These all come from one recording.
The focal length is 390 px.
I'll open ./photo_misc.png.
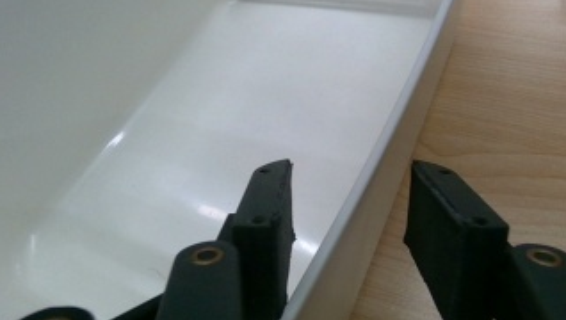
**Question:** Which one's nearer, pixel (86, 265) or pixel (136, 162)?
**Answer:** Measured from the camera, the closer of pixel (86, 265) and pixel (136, 162) is pixel (86, 265).

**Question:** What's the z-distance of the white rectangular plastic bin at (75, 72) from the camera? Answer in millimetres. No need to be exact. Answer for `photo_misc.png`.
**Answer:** The scene depth at the white rectangular plastic bin at (75, 72) is 234 millimeters.

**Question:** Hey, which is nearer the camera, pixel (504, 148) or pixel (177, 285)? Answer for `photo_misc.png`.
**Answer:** Comparing how far pixel (504, 148) and pixel (177, 285) are from the camera, the nearer is pixel (177, 285).

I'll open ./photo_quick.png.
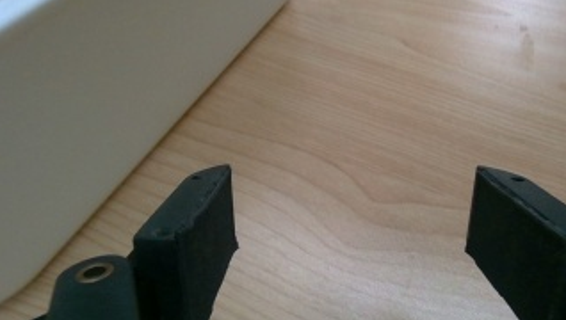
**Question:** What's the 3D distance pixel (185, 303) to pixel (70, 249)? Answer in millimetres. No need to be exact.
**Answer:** Measured in 3D, the distance from pixel (185, 303) to pixel (70, 249) is 127 millimeters.

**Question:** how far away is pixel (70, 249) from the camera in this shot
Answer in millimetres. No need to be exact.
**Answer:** Pixel (70, 249) is at a depth of 174 millimeters.

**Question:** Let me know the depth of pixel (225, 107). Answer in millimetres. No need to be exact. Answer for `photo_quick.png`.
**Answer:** In camera coordinates, pixel (225, 107) has a depth of 213 millimeters.

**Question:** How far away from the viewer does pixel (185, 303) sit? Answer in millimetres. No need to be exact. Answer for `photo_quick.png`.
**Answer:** Pixel (185, 303) has a depth from the camera of 71 millimeters.

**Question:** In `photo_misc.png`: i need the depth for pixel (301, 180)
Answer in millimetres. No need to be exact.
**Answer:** Pixel (301, 180) lies at roughly 203 millimeters from the camera.

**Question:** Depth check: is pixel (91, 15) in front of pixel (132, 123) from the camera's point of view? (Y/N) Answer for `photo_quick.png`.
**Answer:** Y

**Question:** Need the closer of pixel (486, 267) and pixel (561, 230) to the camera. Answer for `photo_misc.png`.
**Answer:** Pixel (486, 267) and pixel (561, 230) differ in depth, and the closer of them is pixel (486, 267).

